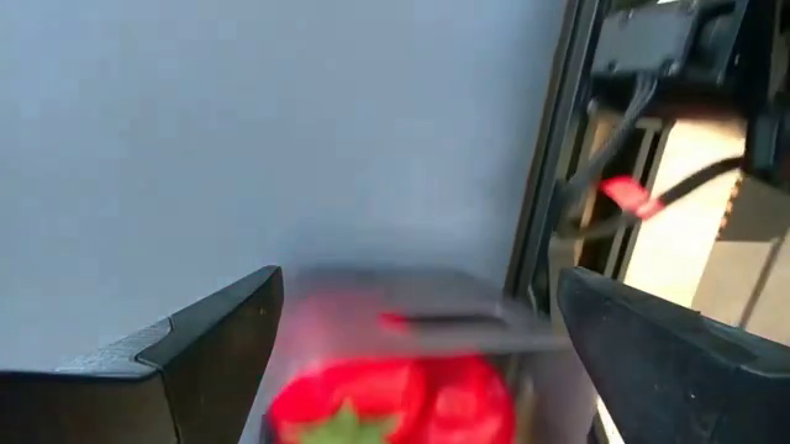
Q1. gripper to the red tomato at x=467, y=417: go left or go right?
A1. right

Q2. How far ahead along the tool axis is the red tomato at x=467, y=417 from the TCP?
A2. 40 millimetres

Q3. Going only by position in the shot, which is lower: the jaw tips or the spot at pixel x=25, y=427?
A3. the spot at pixel x=25, y=427

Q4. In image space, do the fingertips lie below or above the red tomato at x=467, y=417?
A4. above

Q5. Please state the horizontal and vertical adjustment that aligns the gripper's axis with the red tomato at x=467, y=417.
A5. 20 millimetres right, 88 millimetres down

